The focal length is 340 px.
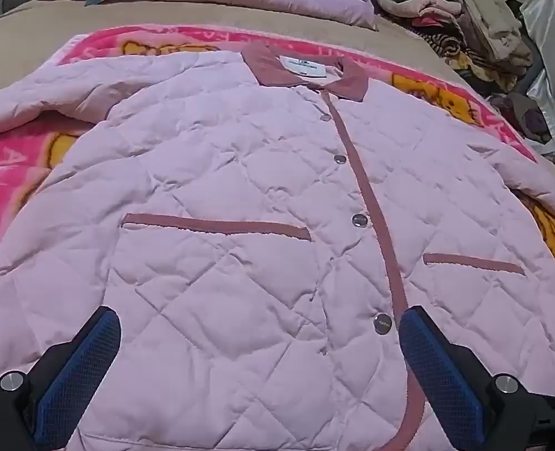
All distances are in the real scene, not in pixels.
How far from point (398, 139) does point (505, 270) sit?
0.749 ft

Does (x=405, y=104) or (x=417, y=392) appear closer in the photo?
(x=417, y=392)

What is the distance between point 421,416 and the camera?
0.18m

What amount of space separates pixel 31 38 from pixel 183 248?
92.3 centimetres

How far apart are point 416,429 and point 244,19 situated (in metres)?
1.14

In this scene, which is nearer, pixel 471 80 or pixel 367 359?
pixel 367 359

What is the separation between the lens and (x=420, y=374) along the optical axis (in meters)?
0.09

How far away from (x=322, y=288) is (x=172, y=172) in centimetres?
16.5

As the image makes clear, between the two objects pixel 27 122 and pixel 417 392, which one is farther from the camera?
pixel 27 122

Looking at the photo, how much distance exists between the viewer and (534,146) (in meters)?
1.30

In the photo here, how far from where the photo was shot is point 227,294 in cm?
21.2

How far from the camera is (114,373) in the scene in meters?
0.16

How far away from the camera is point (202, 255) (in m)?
0.23

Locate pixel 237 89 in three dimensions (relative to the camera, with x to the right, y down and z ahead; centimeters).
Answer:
(-5.5, -19.1, 44.8)

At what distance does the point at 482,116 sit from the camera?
2.234 ft

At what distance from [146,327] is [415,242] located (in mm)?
230

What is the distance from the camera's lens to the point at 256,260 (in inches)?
9.30

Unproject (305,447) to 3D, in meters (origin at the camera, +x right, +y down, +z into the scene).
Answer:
(0.018, 0.124, 0.161)

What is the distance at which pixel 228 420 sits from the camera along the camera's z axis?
159 millimetres

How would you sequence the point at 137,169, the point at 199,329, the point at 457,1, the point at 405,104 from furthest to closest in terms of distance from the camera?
the point at 457,1 → the point at 405,104 → the point at 137,169 → the point at 199,329

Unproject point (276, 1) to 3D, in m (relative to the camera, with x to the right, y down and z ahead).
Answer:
(0.008, -0.876, 1.126)

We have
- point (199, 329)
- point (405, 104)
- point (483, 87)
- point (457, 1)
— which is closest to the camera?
point (199, 329)

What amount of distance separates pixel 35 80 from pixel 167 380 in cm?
45.8
